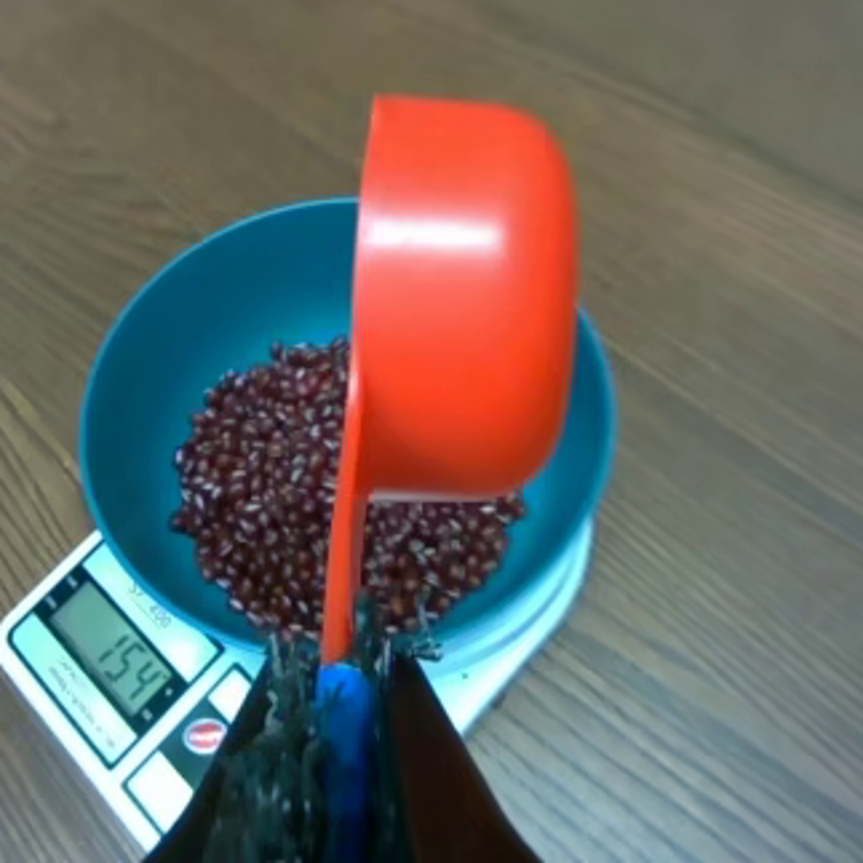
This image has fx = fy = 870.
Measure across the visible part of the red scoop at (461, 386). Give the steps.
Physical size ≈ 3.0 cm
Edge pixels: (351, 377), (567, 395)
Size in the image = √((567 - 351)² + (395 - 377)²) = 217 px
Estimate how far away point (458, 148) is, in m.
0.12
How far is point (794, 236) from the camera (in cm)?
43.4
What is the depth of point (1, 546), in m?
0.36
